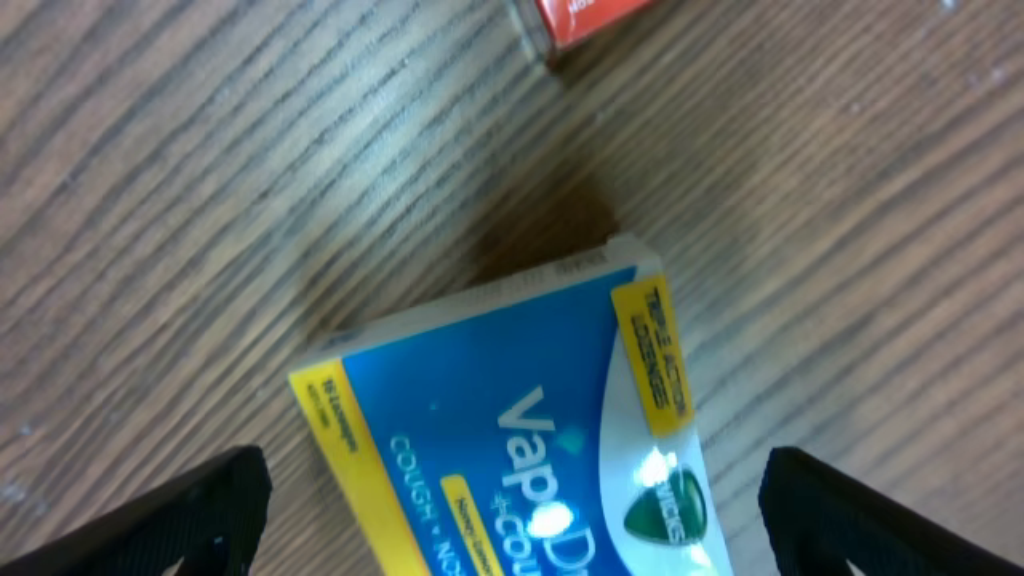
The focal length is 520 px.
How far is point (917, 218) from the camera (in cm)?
13.2
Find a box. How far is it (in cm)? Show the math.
Location: (496, 405)
Edge pixels: (338, 479), (691, 401)
Apparent size = sqrt((691 - 338)^2 + (479 - 401)^2) = 362 px
Real size: about 7.8 cm
Distance from the camera = focal length * real size / apparent size = 520 * 7.8 / 362 = 11.2 cm
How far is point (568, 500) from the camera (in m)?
0.114
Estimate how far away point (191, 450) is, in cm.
14.2
